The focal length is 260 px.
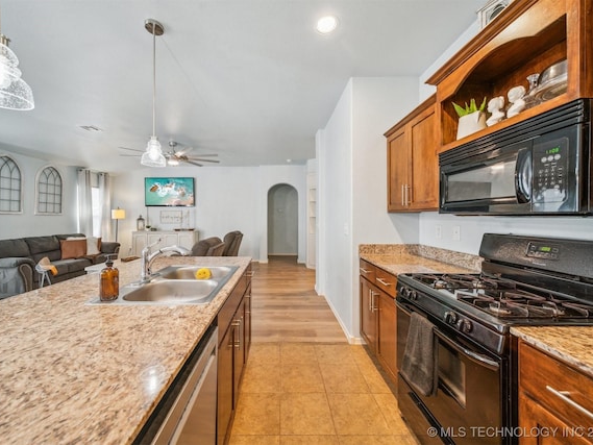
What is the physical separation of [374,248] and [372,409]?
1.32 meters

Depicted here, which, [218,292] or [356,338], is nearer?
[218,292]

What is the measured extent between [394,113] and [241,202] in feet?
17.0

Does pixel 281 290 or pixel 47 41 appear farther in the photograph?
pixel 281 290

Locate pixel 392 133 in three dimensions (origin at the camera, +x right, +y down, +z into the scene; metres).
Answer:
(0.89, -0.83, 2.45)

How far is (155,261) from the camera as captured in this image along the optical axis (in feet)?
7.31

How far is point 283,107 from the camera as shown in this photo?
326 centimetres

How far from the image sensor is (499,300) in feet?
3.69

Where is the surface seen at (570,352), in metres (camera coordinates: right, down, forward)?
(0.76, 0.36, 0.75)

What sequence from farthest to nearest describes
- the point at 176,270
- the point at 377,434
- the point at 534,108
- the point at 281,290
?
1. the point at 281,290
2. the point at 176,270
3. the point at 377,434
4. the point at 534,108

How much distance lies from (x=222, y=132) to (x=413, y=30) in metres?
3.10

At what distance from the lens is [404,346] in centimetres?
157

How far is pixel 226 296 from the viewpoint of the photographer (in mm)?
1289

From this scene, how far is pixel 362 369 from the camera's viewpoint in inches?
85.7

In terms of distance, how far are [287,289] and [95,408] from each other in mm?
4084

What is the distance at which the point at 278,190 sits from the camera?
8284 millimetres

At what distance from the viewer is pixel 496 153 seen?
4.34 feet

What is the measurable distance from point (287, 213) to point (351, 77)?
5.96 meters

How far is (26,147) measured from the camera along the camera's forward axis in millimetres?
4366

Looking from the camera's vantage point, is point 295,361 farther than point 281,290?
No

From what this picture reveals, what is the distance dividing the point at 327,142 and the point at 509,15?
2.61m

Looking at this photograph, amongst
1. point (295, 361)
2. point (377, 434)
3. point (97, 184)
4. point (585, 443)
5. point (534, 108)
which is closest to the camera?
point (585, 443)

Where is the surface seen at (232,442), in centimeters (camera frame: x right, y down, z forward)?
(-37, 125, 144)
